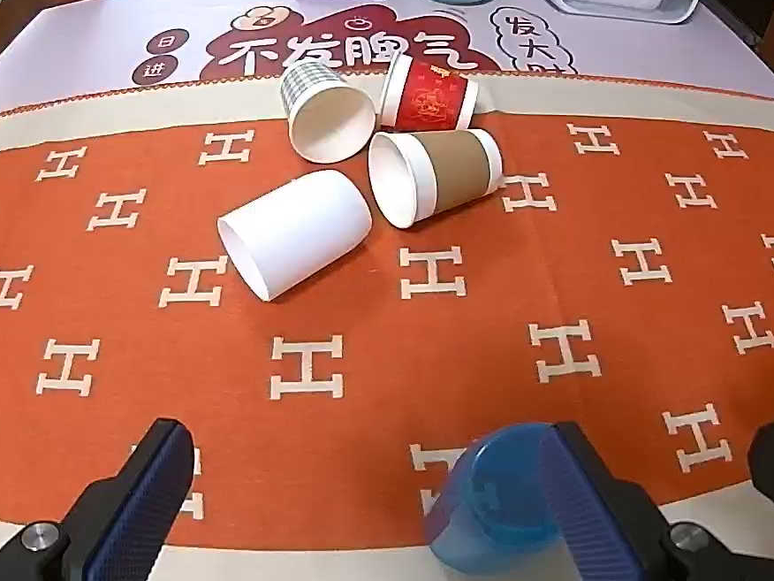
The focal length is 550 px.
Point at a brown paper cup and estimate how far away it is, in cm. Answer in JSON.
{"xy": [434, 172], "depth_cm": 37.6}
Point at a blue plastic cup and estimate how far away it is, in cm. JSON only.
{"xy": [488, 519], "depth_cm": 19.9}
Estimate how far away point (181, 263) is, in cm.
39.8
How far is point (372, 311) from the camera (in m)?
0.375
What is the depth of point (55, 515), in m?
0.281
